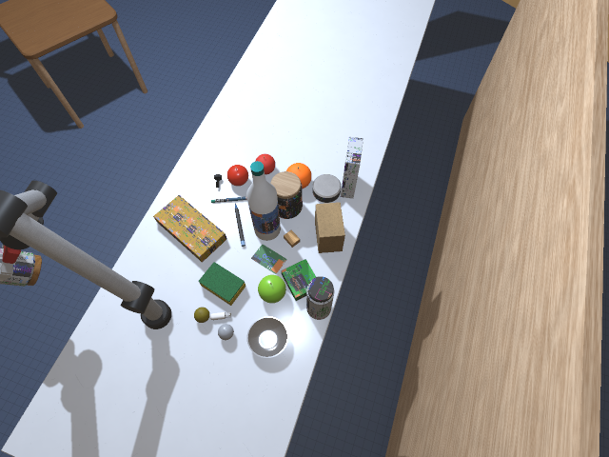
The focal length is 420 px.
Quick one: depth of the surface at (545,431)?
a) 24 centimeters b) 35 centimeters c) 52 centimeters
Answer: c) 52 centimeters
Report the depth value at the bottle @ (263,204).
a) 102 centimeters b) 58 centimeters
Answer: a) 102 centimeters
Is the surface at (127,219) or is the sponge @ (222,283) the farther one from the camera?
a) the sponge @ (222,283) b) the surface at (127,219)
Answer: b) the surface at (127,219)
